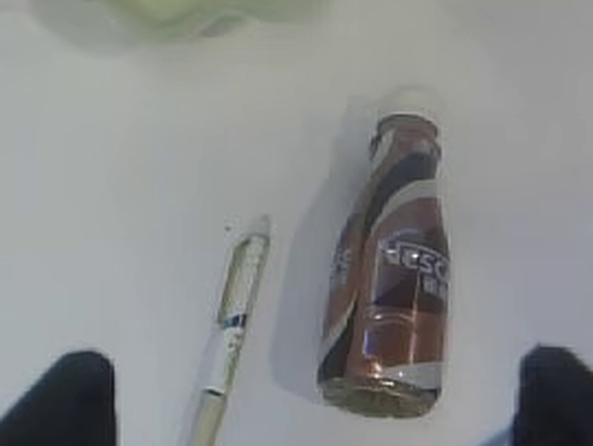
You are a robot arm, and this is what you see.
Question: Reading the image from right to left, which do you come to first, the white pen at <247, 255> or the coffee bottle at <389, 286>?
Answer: the coffee bottle

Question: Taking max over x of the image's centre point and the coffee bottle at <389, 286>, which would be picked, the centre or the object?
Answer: the object

